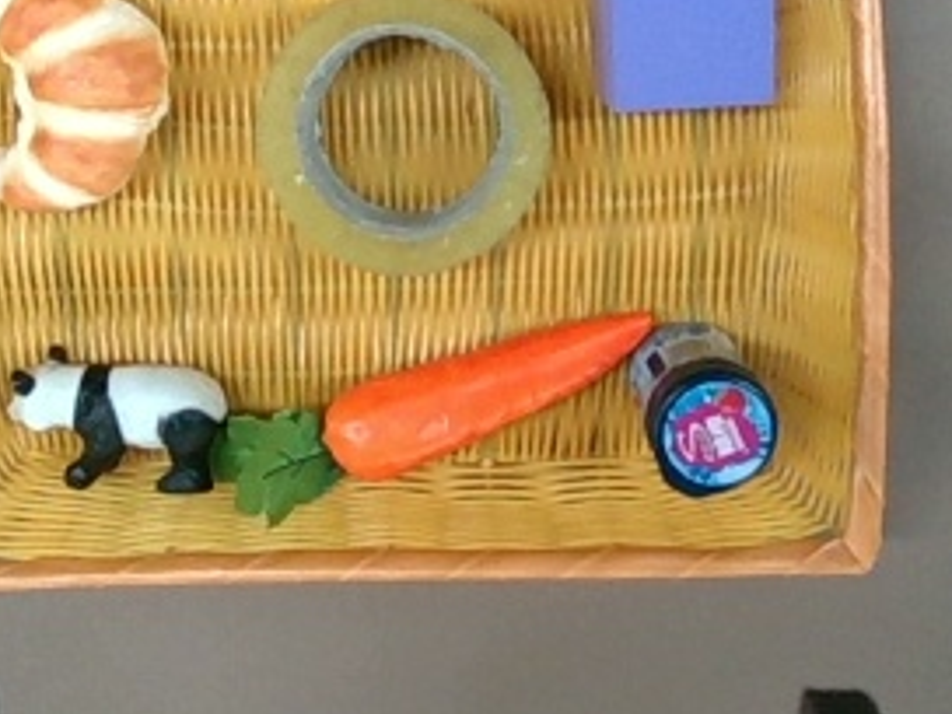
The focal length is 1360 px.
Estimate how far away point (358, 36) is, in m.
0.517
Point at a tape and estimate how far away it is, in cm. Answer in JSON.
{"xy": [407, 243], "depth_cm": 52.8}
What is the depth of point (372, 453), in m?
0.553
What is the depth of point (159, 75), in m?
0.531
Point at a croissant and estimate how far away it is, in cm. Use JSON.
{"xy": [89, 57], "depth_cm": 51.4}
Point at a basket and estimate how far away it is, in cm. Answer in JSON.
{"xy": [740, 222], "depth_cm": 57.5}
